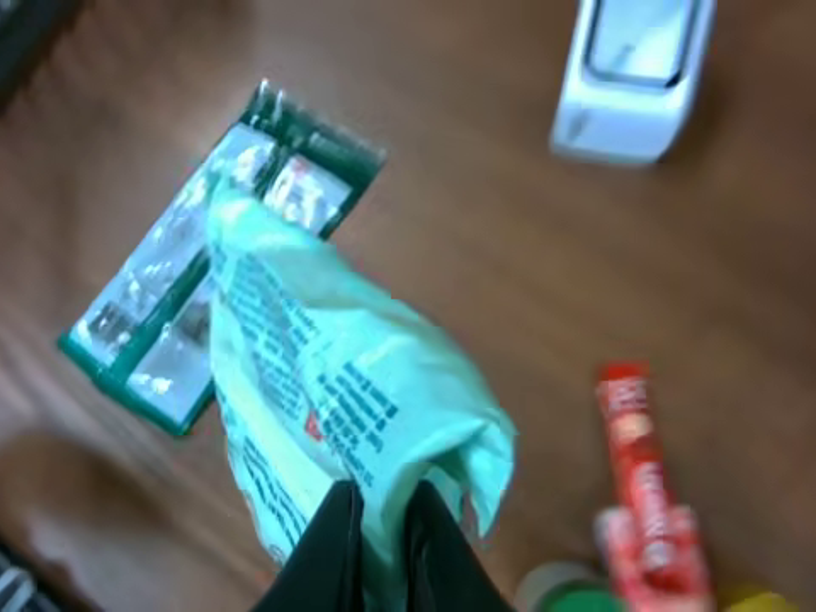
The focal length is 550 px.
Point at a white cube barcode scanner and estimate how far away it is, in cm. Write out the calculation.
Position in the image: (638, 36)
Endpoints: (569, 62), (693, 89)
Size in pixels = sqrt((693 - 569)**2 + (89 - 62)**2) = 127 px
Real size ~ 8.9 cm
Depth = focal length * real size / size in pixels = 550 * 8.9 / 127 = 38.5 cm
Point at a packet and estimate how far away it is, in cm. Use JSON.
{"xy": [286, 158], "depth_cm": 49.0}
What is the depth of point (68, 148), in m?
0.53
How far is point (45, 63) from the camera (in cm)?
55.5
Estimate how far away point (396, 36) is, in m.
0.51
